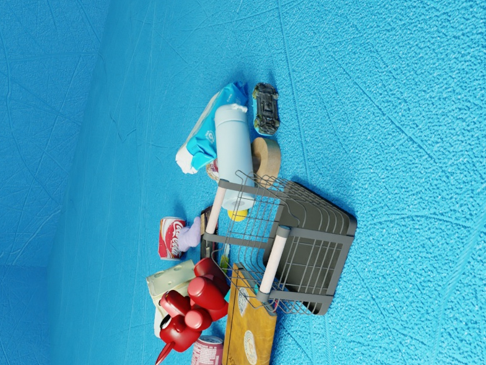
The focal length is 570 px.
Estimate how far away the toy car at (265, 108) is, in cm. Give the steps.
Endpoints: (264, 82), (267, 135)
True size: about 9.9 cm
Apparent size = sqrt((267 - 264)^2 + (135 - 82)^2) = 53 px
Depth = focal length * true size / apparent size = 570 * 9.9 / 53 = 106.5 cm
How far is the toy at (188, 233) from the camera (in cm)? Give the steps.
Endpoints: (199, 216), (179, 250)
True size: about 9.4 cm
Apparent size = sqrt((199 - 179)^2 + (250 - 216)^2) = 39 px
Depth = focal length * true size / apparent size = 570 * 9.4 / 39 = 137.4 cm
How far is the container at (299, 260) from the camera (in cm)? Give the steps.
Endpoints: (204, 235), (338, 282)
True size: about 22.1 cm
Apparent size = sqrt((338 - 204)^2 + (282 - 235)^2) = 142 px
Depth = focal length * true size / apparent size = 570 * 22.1 / 142 = 88.7 cm
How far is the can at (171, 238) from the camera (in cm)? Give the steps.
Endpoints: (173, 217), (169, 260)
True size: about 10.9 cm
Apparent size = sqrt((173 - 169)^2 + (260 - 217)^2) = 43 px
Depth = focal length * true size / apparent size = 570 * 10.9 / 43 = 144.5 cm
